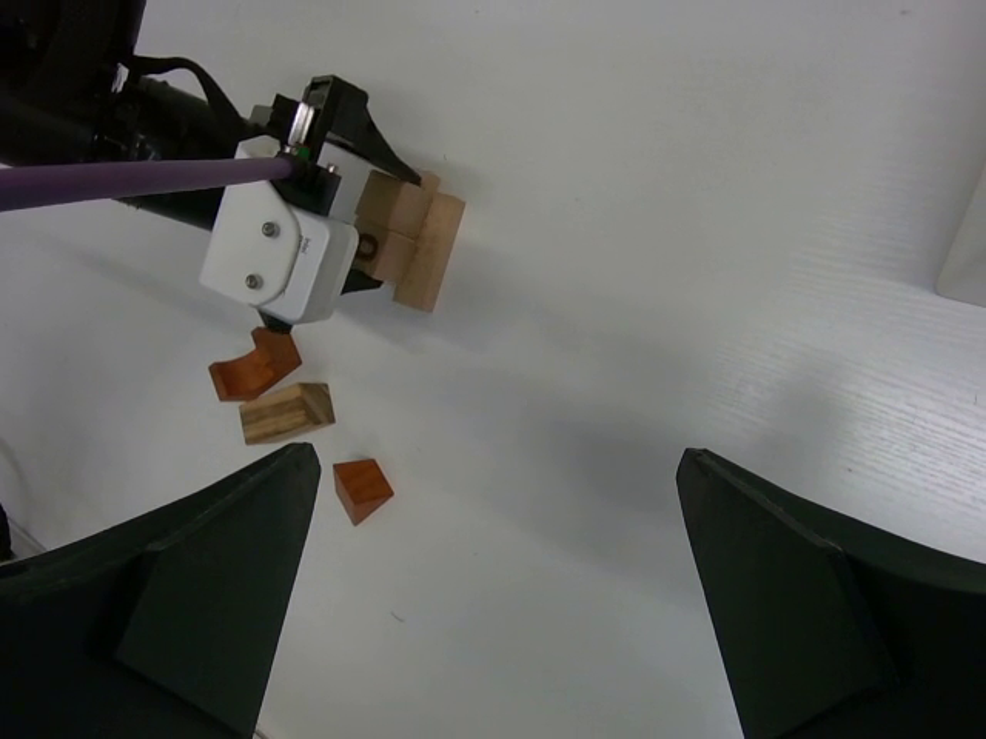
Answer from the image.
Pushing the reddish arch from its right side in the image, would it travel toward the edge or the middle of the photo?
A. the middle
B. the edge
B.
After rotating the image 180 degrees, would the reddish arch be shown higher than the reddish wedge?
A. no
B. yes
A.
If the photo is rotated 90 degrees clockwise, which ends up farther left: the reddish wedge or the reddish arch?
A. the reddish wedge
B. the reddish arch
A.
